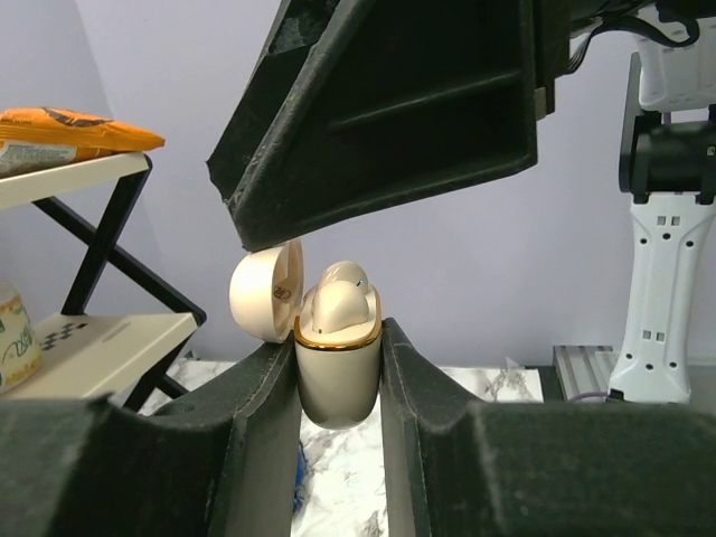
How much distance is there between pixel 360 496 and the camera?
21.23 inches

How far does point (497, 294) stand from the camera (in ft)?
2.432

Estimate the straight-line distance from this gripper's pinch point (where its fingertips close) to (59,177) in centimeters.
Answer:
37.1

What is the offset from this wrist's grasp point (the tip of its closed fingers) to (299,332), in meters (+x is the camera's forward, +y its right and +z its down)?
(-0.034, -0.010, -0.003)

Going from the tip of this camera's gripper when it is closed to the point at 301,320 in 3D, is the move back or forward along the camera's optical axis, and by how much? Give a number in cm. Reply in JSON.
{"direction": "back", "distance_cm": 3.2}

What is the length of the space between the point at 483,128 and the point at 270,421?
0.091m

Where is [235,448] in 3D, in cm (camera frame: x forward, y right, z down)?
(6.3, -1.8, 2.5)

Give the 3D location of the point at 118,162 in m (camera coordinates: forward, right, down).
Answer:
(0.450, -0.252, -0.115)

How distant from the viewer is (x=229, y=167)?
15.1 centimetres

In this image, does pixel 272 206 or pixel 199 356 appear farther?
pixel 199 356

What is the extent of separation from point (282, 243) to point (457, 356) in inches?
28.79

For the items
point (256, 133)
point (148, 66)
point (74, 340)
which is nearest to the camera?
point (256, 133)

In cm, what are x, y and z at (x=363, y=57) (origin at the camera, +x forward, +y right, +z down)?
(10.1, 0.0, -5.0)

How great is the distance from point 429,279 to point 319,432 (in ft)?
1.014

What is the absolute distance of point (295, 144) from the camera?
105 mm

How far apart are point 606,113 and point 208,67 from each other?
2.015 feet

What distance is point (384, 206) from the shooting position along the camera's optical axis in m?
0.117

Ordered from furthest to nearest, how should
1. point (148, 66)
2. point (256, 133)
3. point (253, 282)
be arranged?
point (148, 66) → point (256, 133) → point (253, 282)

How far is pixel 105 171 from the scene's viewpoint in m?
0.436

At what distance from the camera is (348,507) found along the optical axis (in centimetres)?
52.6

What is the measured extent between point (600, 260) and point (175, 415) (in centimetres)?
73.3

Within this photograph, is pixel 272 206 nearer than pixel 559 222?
Yes

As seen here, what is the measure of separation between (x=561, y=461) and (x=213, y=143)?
0.819 metres

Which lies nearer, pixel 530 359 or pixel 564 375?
pixel 564 375

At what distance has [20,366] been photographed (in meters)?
0.460

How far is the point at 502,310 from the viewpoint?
74.9 cm

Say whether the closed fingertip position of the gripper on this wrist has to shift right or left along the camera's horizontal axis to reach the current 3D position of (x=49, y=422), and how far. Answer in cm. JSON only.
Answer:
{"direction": "left", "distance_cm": 1.7}
